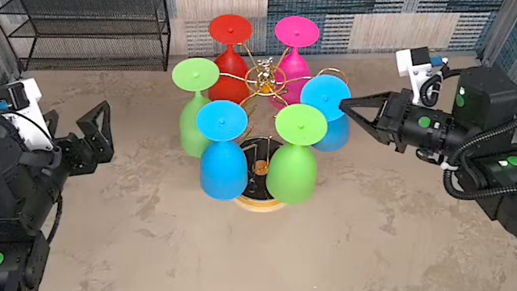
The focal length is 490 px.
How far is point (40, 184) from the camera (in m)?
0.586
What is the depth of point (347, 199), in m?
0.988
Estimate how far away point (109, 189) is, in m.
1.005
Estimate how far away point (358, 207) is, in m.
0.984
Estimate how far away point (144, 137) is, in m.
1.087
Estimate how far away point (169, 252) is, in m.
0.925
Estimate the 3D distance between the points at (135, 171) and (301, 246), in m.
0.368
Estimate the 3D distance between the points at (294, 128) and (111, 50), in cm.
68.1
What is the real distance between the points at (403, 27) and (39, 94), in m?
0.911
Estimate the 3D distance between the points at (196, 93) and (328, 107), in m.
0.215
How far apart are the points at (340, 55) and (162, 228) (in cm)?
64.6
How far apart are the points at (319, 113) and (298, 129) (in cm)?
4.3
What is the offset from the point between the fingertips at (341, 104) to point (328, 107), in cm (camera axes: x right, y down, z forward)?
-2.1, 0.5, -0.3
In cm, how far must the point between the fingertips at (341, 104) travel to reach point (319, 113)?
4.3
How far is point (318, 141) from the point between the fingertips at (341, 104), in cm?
8.3
